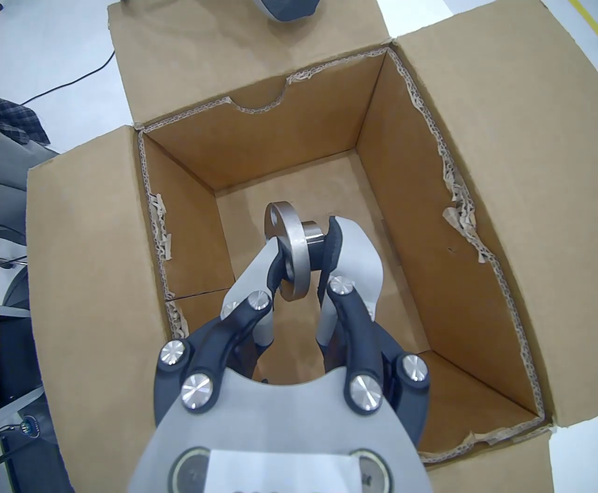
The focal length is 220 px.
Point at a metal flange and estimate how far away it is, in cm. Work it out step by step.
Position in the image: (291, 253)
Edges: (276, 202), (302, 298)
Span in pixels = sqrt((302 - 276)**2 + (298 - 202)**2) = 99 px
True span ~ 5.3 cm
Distance from the camera = focal length * true span / span in pixels = 220 * 5.3 / 99 = 11.8 cm
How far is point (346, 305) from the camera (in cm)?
8.1
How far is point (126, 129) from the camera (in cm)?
18.1
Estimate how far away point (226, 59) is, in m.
0.176
